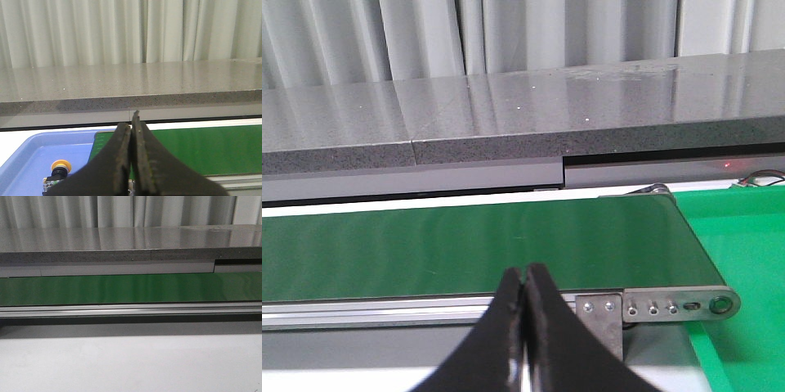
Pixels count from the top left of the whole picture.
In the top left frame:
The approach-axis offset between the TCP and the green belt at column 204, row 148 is 206 mm.
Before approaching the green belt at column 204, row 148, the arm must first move 135 mm to the right and 156 mm down.
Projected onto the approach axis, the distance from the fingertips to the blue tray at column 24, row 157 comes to 281 mm.
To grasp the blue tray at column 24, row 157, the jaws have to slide left.
